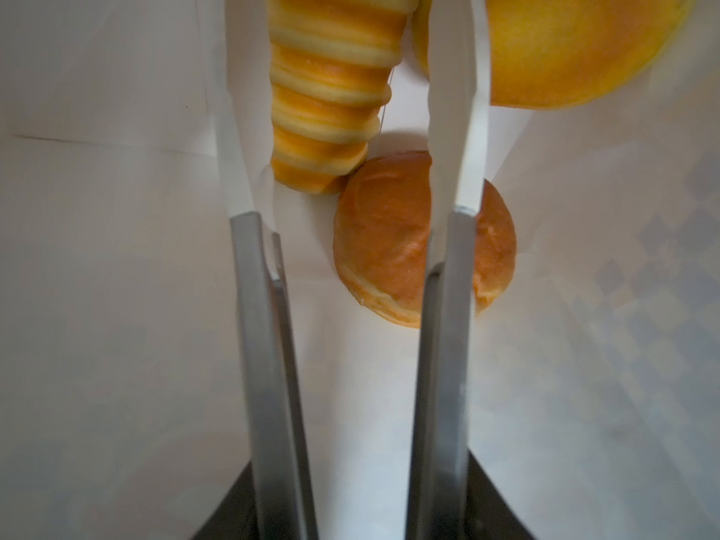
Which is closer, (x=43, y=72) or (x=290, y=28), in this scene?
(x=290, y=28)

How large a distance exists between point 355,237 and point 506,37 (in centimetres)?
9.1

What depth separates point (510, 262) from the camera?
0.504 ft

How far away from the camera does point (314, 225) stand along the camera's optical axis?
0.180 meters

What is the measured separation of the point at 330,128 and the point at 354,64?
0.026 metres

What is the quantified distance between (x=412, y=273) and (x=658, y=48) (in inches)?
4.54

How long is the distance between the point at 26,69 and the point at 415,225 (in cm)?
20.7

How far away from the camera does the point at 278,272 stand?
0.072 metres

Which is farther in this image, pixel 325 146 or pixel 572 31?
pixel 325 146

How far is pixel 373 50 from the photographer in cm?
11.7

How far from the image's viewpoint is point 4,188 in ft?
0.482

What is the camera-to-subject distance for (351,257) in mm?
151

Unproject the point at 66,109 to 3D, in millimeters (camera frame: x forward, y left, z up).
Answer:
(154, 152, 78)

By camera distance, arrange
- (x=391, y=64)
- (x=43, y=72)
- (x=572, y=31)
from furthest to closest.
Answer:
(x=43, y=72) > (x=391, y=64) > (x=572, y=31)

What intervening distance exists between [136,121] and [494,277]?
0.668 ft

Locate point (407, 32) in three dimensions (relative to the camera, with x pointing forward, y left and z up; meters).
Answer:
(0.130, -0.020, 0.096)

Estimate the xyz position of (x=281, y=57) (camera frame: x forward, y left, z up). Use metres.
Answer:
(0.119, 0.031, 0.079)

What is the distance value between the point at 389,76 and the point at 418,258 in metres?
0.082

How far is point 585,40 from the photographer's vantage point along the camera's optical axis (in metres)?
0.100

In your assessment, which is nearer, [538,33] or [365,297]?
[538,33]

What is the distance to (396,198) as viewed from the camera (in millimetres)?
147

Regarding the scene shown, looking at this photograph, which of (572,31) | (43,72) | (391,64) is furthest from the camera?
(43,72)

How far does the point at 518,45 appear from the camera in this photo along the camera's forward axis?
0.105 meters
